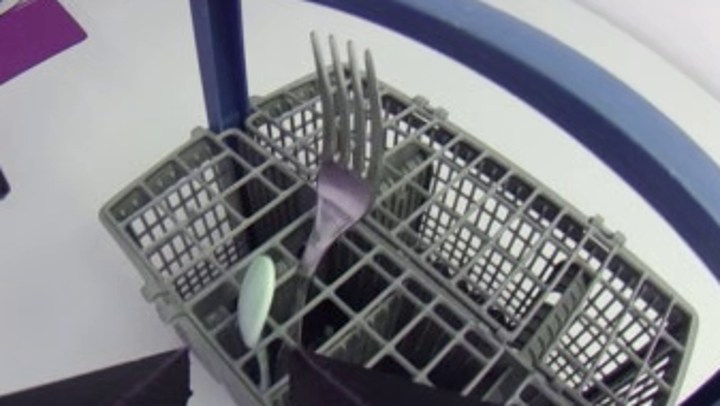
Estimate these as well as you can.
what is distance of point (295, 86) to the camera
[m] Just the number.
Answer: 0.237
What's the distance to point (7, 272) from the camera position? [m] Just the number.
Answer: 0.290
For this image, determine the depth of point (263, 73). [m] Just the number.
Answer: 0.445
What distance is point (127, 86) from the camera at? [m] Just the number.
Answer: 0.435
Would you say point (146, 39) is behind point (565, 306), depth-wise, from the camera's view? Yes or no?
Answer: Yes
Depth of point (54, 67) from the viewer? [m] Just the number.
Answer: 0.465
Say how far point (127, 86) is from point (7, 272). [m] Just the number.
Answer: 0.226
